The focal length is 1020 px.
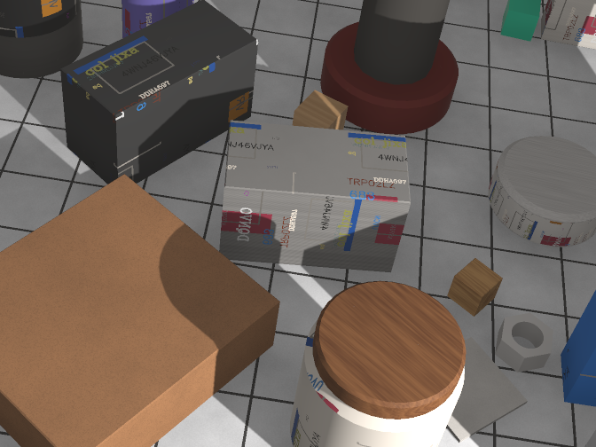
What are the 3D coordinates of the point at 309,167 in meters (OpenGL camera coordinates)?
(0.007, 0.036, -0.656)

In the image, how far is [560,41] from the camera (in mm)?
887

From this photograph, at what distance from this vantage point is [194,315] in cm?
60.1

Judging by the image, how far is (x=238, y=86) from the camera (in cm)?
74.7

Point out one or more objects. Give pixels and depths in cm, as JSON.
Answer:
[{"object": "box", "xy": [99, 325], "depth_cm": 58.9}, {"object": "jar", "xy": [379, 370], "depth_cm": 52.5}, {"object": "block", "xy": [474, 286], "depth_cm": 67.0}]

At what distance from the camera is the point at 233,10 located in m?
0.87

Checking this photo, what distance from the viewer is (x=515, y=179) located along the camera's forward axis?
72.3cm

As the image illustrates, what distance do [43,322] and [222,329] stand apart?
4.04 inches

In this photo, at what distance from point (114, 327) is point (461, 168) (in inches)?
12.28

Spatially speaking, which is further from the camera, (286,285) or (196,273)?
(286,285)

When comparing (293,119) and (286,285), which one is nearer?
(286,285)

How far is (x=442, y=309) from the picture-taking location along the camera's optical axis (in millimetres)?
555

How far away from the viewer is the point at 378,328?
1.779 feet

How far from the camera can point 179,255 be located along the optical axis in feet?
2.06

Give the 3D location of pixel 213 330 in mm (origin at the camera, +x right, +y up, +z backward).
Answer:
(-49, -62, -595)

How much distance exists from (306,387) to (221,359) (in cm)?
7.0

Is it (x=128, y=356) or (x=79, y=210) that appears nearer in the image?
(x=128, y=356)

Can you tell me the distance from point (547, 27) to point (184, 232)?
411mm
